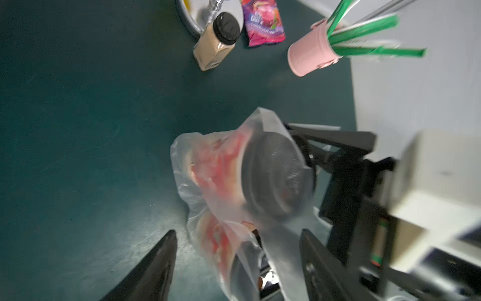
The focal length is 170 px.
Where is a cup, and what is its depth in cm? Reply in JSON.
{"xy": [311, 54], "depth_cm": 42.0}
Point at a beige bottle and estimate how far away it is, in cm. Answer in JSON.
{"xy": [216, 43], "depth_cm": 27.0}
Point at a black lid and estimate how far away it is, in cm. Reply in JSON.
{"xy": [226, 25], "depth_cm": 25.6}
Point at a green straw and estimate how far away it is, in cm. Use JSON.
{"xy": [336, 39], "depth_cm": 40.2}
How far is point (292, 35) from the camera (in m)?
0.493
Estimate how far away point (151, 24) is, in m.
0.296
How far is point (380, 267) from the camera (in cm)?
11.6
